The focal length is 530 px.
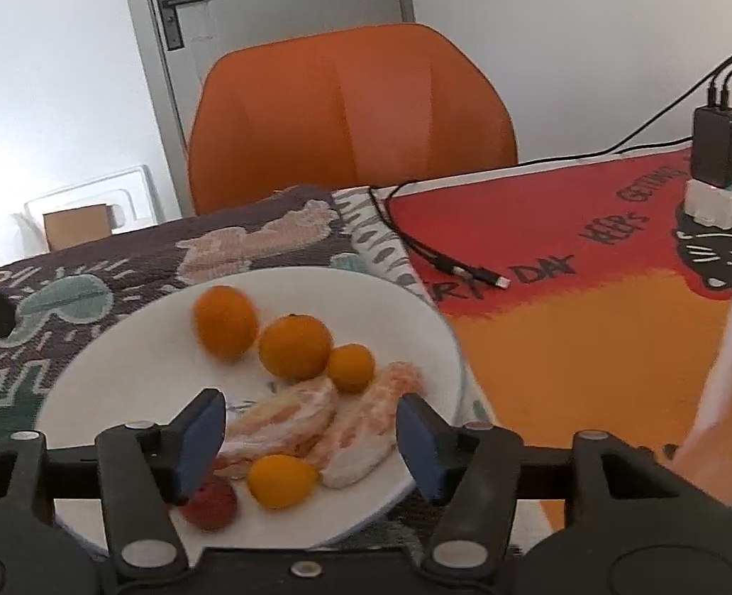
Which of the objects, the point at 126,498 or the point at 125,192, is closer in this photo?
the point at 126,498

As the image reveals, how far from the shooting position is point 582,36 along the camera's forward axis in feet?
2.73

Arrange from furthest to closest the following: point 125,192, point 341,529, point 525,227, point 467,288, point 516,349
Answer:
1. point 125,192
2. point 525,227
3. point 467,288
4. point 516,349
5. point 341,529

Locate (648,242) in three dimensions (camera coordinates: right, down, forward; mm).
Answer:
(233, -42, 389)

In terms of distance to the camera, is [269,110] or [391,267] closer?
[391,267]

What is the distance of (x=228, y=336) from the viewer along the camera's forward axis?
0.928 feet

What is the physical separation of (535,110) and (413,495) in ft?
3.52

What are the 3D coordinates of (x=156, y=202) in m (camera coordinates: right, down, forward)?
(-0.699, -0.317, 1.657)

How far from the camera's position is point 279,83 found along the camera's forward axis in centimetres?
73.4

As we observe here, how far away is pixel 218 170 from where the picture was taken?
2.285ft

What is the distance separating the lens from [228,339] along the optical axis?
11.14 inches

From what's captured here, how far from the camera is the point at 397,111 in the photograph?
768 millimetres

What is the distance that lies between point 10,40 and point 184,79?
0.62 meters

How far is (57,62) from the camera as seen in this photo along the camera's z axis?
1.36 meters

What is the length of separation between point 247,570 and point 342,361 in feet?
0.68

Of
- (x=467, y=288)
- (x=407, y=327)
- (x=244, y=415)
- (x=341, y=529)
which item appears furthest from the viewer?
(x=467, y=288)

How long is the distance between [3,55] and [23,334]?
151.8cm

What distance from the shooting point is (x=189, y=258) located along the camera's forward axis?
1.394ft

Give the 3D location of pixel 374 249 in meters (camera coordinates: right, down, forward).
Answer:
(0.007, -0.036, 0.401)

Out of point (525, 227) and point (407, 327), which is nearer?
point (407, 327)

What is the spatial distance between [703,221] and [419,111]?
476mm

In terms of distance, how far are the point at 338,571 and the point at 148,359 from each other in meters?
0.26

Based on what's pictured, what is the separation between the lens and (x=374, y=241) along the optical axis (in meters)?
0.41
